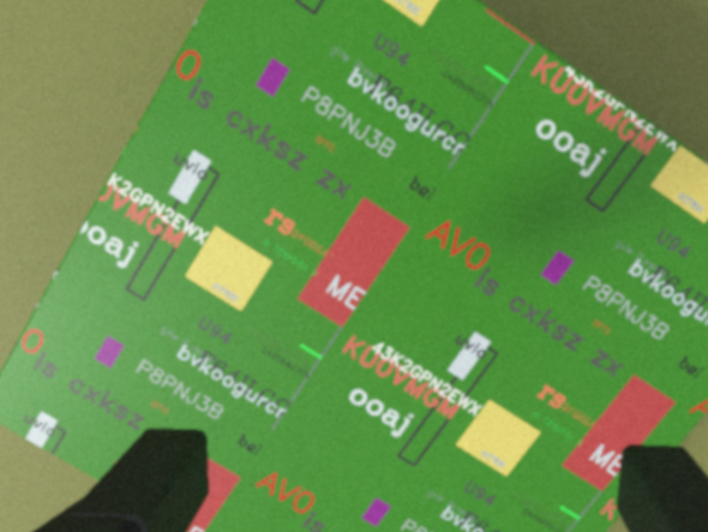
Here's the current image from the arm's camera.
1. Using depth, how far is pixel (480, 114) from pixel (484, 424)? Tell me briefly.
Just about 8.4 centimetres.
2. At what distance from the camera does pixel (297, 287) appear? Tell me briefly.
Depth: 17.0 centimetres.
3. Kindly provide the distance between pixel (297, 287) and the box located at (396, 289). Tell me briefly.
Roughly 2.6 centimetres in a straight line.
4. Can you tell how far the box located at (396, 289) is from the camera? Tell me briefly.
It's about 16.7 centimetres away.
